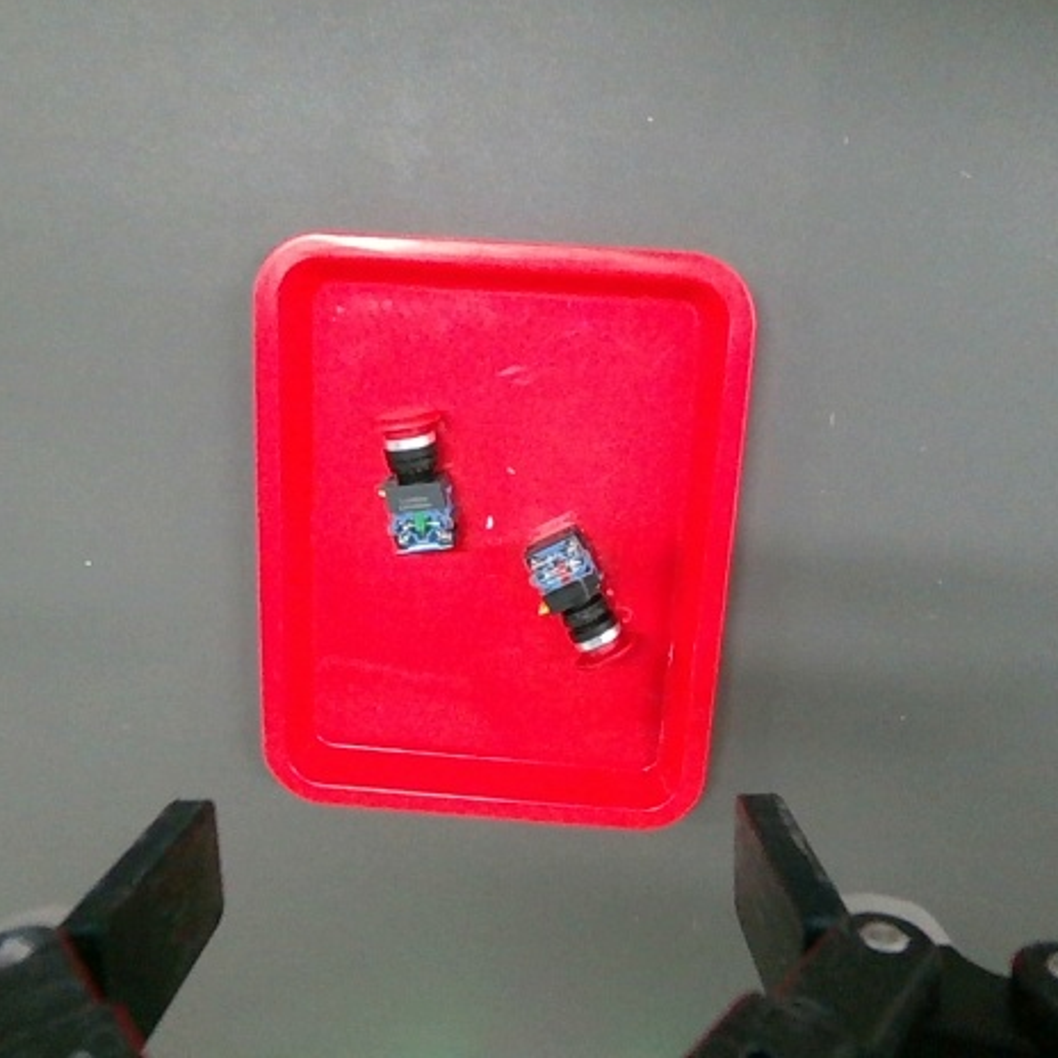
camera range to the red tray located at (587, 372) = 50 cm
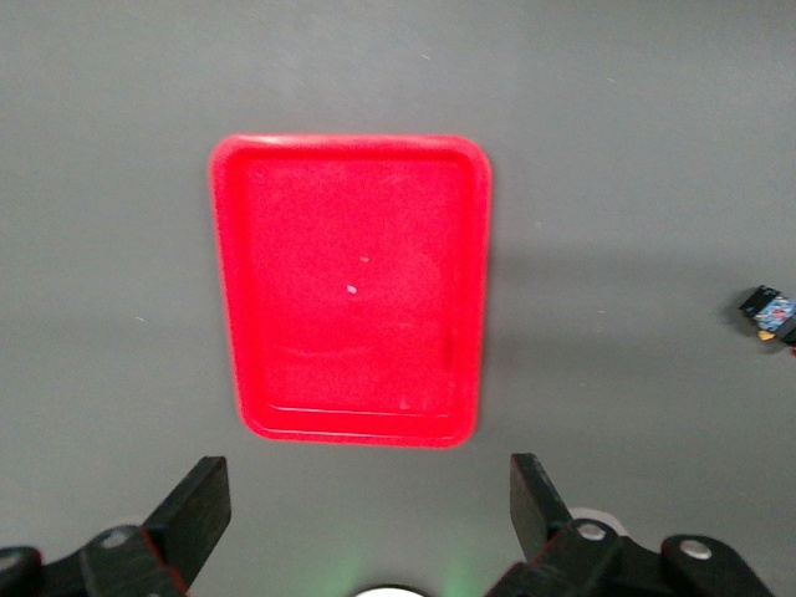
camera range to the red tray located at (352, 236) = 50 cm
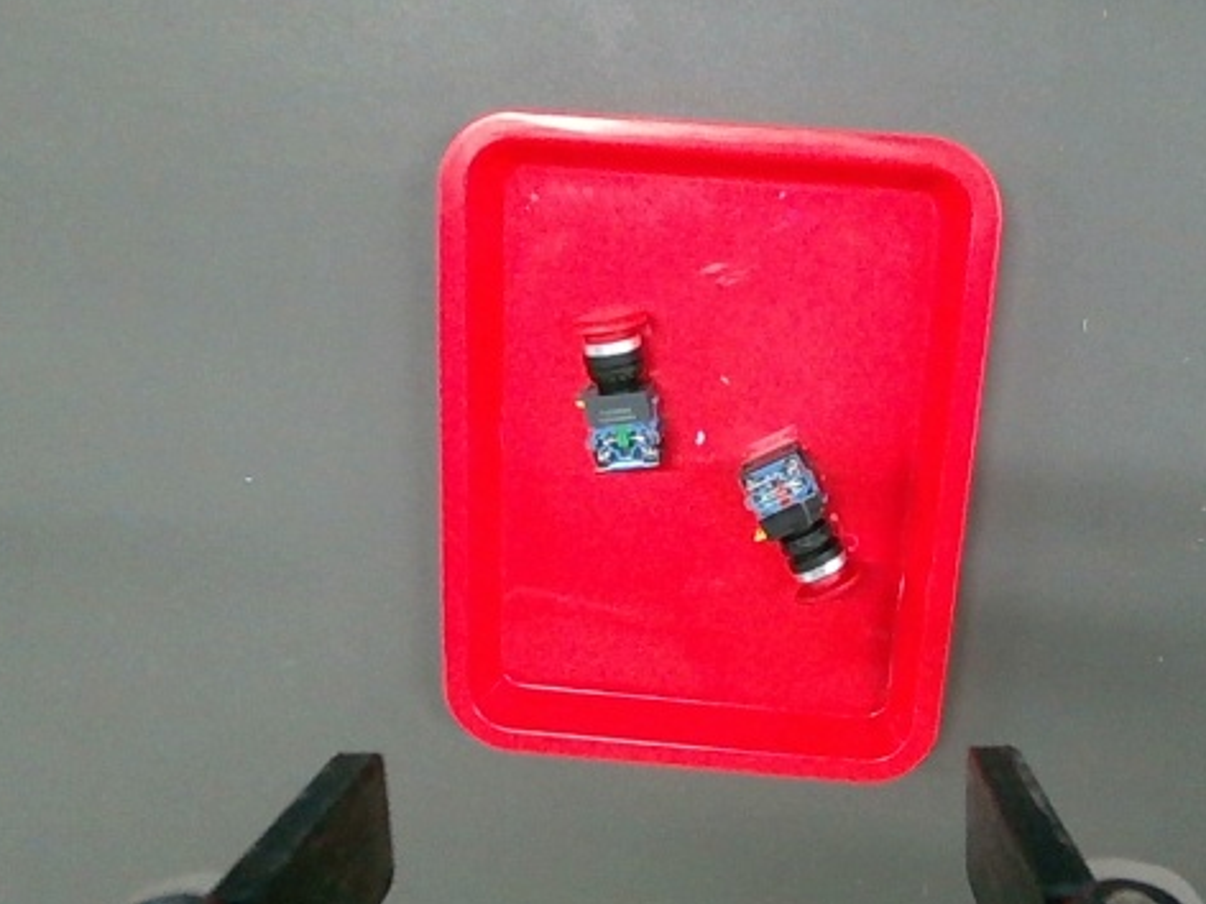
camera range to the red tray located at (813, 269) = 49 cm
